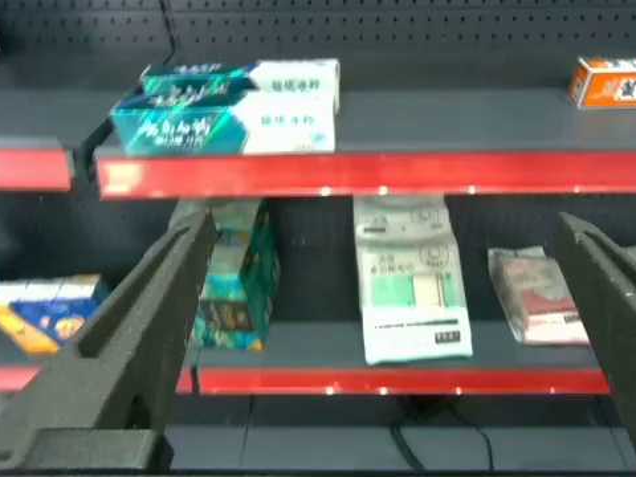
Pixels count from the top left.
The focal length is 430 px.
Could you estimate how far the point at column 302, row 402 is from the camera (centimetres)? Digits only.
106.0
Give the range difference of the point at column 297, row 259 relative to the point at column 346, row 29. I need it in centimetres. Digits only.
23.3
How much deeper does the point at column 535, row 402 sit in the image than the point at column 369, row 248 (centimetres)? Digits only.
26.3
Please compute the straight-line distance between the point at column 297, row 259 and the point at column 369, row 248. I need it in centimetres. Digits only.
18.9
